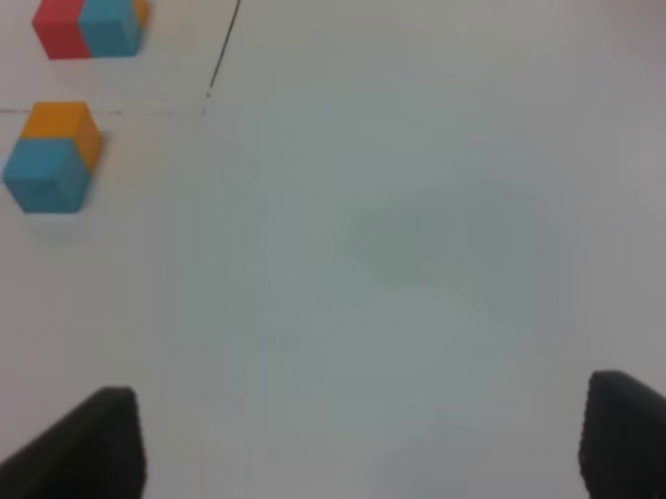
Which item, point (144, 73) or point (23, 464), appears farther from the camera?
point (144, 73)

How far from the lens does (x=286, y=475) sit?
0.32m

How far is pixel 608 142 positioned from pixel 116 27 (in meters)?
0.39

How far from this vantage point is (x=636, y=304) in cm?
37.8

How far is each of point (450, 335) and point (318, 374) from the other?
0.261 ft

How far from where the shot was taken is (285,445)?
328 millimetres

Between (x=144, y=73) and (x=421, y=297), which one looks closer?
(x=421, y=297)

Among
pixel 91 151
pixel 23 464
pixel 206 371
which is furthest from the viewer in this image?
pixel 91 151

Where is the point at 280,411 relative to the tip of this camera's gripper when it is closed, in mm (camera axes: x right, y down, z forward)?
(-32, 56, 219)

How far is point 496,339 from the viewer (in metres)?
0.36

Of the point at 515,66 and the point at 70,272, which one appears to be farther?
the point at 515,66

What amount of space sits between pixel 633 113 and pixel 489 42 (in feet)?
0.44

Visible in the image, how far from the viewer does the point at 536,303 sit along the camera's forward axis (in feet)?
1.25

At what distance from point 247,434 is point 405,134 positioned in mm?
251

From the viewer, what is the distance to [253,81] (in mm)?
511

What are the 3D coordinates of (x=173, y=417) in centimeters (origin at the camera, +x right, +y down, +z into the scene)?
(-8.5, 8.8, 33.6)

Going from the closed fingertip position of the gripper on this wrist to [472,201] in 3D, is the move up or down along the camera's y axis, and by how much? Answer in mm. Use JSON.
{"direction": "up", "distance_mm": 63}

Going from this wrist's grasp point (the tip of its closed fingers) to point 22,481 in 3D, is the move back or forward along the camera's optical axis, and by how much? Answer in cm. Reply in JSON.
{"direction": "back", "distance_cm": 3.6}

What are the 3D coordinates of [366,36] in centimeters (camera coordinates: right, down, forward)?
(2.7, -18.4, 54.9)

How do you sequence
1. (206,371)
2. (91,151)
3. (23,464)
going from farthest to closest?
(91,151)
(206,371)
(23,464)

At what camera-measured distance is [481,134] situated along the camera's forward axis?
1.549 ft

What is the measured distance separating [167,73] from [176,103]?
39 mm

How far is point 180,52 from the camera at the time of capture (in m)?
0.53

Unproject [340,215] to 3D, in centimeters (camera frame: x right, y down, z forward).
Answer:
(0.4, -2.3, 42.4)

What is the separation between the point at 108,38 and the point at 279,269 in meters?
0.27

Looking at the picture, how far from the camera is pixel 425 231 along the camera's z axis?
416 mm

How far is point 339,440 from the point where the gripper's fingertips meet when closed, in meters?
0.22
